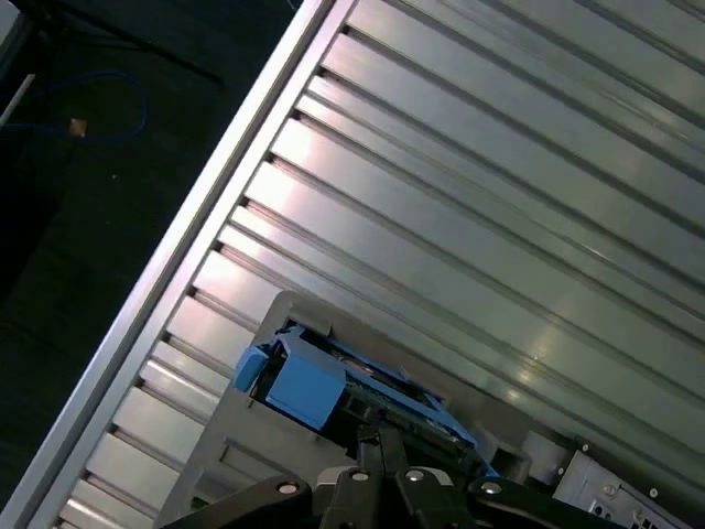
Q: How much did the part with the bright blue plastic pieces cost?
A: The photo doesn't show a price, so I can't tell what it cost.
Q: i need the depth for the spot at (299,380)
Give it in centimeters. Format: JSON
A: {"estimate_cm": 17.5}
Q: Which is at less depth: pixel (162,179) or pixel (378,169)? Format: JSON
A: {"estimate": "pixel (378,169)"}
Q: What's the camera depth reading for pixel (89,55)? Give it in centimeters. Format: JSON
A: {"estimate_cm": 117.1}
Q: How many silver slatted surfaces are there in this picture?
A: There is one silver slatted surface.
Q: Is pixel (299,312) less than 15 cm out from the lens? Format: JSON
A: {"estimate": false}
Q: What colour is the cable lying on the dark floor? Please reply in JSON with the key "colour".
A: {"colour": "blue"}
